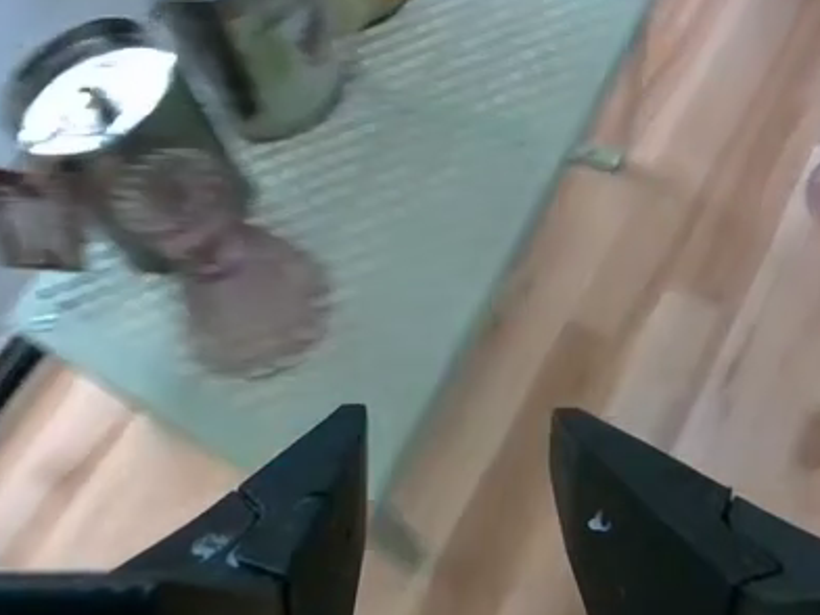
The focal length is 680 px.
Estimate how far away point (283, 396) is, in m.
0.30
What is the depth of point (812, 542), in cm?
6.3
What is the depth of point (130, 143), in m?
0.26
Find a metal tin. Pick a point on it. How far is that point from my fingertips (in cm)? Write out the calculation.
Where the fingertips would meet: at (458, 450), depth ≈ 11.0 cm
Metal tin: at (101, 105), depth ≈ 26.2 cm
Ahead = object depth - fingertip depth = 26.2 - 11.0 = 15.2 cm
Right of the fingertips ≈ -12.4 cm
Down from the fingertips ≈ -10.7 cm
Straight-line distance = √(ahead² + right² + down²) = √(15.2² + (-12.4)² + (-10.7)²) = 22.3 cm
